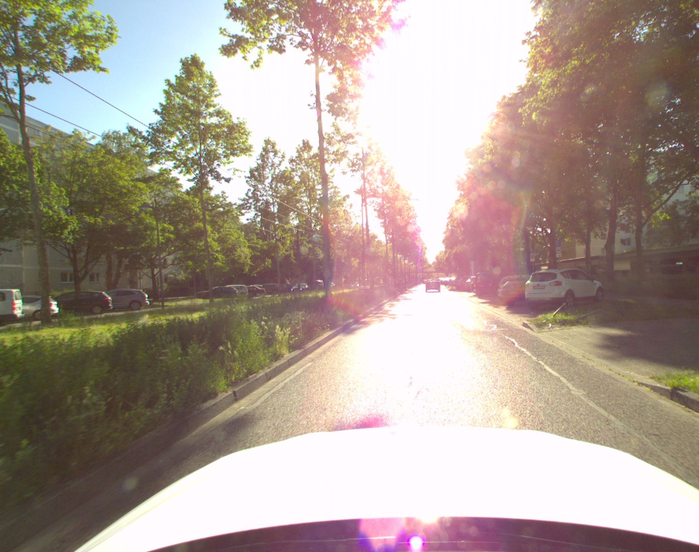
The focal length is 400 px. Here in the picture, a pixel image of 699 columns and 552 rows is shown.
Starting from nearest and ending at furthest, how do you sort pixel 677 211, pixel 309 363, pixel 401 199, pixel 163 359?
pixel 163 359 → pixel 309 363 → pixel 401 199 → pixel 677 211

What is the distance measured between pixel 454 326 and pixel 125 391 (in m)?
9.21

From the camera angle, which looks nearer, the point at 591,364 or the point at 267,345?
the point at 591,364

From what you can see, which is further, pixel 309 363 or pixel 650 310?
pixel 650 310

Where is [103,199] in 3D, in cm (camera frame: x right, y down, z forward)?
(-2005, -639, 3743)

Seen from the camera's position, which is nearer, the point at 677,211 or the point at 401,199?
the point at 401,199

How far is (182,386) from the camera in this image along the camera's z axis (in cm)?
507

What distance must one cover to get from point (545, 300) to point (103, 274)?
6059cm

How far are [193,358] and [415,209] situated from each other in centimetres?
6034

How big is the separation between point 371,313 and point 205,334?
1138cm

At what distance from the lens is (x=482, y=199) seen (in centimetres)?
3681

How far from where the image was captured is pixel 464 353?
7.71 meters

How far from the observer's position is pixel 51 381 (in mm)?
4481

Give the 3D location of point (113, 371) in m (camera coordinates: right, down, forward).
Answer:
(-2.39, 0.98, 4.62)

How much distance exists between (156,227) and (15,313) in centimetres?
1547

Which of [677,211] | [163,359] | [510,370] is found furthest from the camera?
[677,211]

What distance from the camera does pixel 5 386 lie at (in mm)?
3736

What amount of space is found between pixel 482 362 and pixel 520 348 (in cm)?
173

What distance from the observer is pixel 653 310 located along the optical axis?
11.0 meters

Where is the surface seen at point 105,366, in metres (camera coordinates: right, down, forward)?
(-2.15, 0.81, 4.03)

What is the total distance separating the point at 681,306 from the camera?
35.4 ft

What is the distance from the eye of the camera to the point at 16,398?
3731mm

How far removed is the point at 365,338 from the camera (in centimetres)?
1033
